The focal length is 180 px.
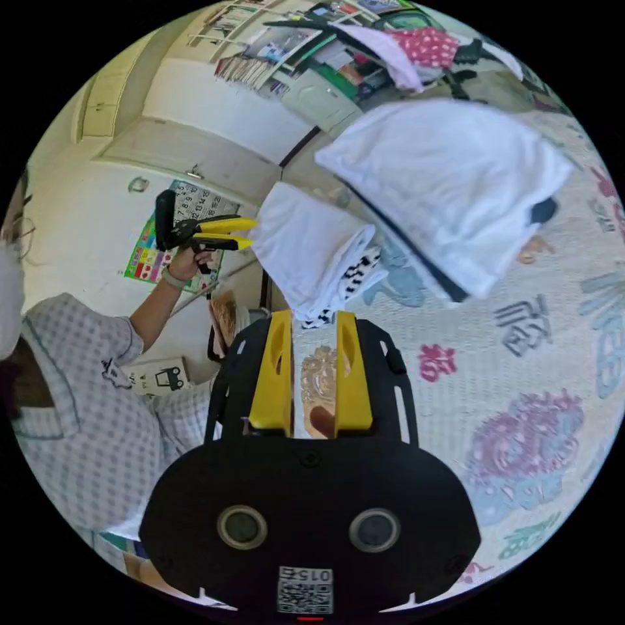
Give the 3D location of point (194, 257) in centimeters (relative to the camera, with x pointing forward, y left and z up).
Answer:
(33.9, 25.0, 13.1)

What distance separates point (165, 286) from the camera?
0.345 metres

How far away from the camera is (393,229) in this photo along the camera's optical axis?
0.191 m

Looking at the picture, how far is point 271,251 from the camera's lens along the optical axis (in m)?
0.308

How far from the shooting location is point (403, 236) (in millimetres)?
179

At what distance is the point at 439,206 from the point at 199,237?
14.82 inches

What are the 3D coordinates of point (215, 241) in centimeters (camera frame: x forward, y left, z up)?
(30.1, 17.6, 14.2)

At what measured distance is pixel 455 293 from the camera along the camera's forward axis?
131 millimetres

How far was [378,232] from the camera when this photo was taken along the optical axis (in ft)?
0.698

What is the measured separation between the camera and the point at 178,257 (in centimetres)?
32.8

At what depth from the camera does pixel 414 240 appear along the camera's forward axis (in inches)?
6.56

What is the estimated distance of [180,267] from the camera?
0.336 m

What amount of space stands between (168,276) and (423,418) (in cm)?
50.5

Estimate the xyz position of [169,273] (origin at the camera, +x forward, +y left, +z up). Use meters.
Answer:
(0.338, 0.318, 0.102)
